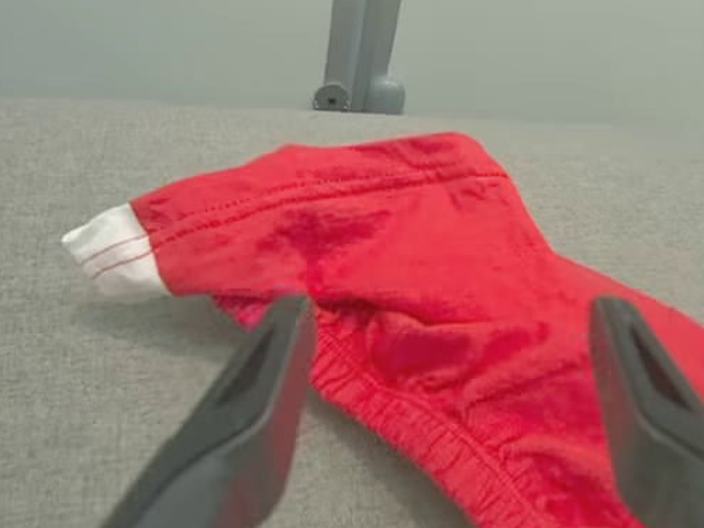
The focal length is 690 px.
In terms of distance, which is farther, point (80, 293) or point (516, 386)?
point (80, 293)

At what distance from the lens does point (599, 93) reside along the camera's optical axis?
2.636 feet

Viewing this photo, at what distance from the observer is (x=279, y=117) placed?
0.402 m

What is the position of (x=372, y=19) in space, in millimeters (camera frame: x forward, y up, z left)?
(689, 244, -22)

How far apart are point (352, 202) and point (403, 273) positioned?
0.103ft

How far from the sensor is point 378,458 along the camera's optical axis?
219 mm

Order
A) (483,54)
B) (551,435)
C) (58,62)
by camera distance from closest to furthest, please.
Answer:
(551,435), (58,62), (483,54)

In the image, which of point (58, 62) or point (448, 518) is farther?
point (58, 62)

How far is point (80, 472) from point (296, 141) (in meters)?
0.217

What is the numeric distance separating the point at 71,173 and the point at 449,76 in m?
0.523

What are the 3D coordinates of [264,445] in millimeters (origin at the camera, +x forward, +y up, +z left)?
(83, -22, 10)

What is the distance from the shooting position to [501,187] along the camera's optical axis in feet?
0.813

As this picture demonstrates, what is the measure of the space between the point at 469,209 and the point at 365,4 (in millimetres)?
494

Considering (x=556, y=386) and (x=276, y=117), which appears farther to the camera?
(x=276, y=117)

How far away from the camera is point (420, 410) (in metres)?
0.206

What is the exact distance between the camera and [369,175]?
24.2 cm

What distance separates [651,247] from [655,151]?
13.5 centimetres

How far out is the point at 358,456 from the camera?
8.62 inches

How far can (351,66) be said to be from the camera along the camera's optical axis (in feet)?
2.340

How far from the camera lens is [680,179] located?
0.407 metres

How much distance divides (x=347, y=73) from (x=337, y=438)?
55.3 cm

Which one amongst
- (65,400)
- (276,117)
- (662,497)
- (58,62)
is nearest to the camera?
(662,497)

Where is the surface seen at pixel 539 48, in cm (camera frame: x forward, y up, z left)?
(74.6, 23.9, -20.9)
